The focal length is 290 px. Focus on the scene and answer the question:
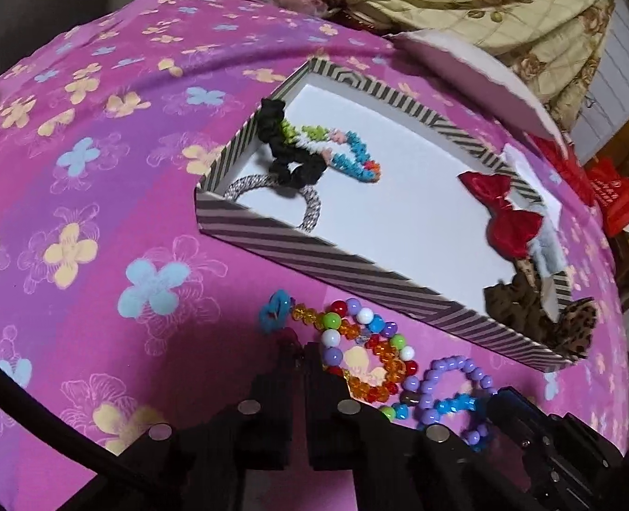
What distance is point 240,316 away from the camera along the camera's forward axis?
0.464ft

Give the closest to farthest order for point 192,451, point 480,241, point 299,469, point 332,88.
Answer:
point 192,451 < point 299,469 < point 480,241 < point 332,88

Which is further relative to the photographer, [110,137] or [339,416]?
[110,137]

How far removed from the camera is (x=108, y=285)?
0.408ft

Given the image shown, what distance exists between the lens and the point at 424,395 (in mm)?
138

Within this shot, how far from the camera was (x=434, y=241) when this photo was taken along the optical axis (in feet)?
0.698

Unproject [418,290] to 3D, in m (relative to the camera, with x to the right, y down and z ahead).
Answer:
(0.054, 0.017, 0.140)

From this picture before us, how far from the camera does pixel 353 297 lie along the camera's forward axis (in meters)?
0.167

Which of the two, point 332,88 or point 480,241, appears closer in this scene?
point 480,241

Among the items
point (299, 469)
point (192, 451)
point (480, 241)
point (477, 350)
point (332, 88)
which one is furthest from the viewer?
point (332, 88)

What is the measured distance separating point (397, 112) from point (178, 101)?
224 mm

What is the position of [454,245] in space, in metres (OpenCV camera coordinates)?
(0.117, -0.010, 0.220)

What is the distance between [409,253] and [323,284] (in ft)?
0.241

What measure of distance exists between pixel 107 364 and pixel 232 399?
0.218ft

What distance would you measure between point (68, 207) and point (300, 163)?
0.167 meters

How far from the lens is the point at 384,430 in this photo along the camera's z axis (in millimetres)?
68

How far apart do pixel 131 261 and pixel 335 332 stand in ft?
0.393

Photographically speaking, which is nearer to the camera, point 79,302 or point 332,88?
point 79,302

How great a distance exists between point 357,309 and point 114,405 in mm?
139

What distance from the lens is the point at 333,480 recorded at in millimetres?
112

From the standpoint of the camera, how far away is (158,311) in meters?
0.128

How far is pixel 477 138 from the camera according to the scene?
1.255 ft

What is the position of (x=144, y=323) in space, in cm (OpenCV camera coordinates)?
(-8.6, 3.3, 12.3)
